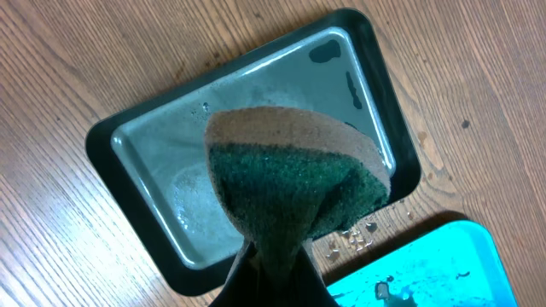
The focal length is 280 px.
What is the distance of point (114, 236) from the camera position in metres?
0.29

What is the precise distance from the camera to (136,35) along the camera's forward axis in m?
0.26

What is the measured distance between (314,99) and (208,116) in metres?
0.11

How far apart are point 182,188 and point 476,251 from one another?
35.6 centimetres

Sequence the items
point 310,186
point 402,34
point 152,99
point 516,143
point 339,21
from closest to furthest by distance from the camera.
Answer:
point 310,186, point 152,99, point 339,21, point 402,34, point 516,143

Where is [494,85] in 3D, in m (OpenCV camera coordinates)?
(0.246, -0.077, 0.305)

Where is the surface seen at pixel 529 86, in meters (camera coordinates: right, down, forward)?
(0.289, -0.077, 0.310)

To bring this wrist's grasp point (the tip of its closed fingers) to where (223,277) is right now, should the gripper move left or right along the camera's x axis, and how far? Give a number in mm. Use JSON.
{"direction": "left", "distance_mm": 51}

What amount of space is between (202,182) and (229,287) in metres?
0.23

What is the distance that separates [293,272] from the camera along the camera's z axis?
0.07 m

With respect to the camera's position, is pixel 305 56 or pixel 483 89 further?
pixel 483 89

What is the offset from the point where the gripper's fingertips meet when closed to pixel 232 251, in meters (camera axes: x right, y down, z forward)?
(-0.044, 0.072, 0.206)

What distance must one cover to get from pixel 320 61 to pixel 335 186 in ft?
0.73

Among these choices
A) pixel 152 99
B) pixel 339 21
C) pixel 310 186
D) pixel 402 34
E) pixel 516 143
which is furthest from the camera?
pixel 516 143

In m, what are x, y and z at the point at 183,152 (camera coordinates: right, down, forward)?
(-0.090, -0.002, 0.276)

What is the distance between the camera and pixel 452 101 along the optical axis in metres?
0.30

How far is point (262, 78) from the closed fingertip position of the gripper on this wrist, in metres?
0.21

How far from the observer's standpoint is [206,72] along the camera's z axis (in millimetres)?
236

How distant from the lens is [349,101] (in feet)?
0.93

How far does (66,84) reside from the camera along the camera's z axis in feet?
0.85

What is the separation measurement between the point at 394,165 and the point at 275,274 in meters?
0.26

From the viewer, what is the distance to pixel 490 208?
33.2 centimetres

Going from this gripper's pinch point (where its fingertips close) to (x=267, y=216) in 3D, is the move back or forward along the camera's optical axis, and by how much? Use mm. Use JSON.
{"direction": "back", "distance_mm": 22}

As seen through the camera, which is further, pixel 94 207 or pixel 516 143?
pixel 516 143

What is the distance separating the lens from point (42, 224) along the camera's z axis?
0.918 feet

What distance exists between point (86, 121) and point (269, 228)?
0.27 m

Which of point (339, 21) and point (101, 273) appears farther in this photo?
point (101, 273)
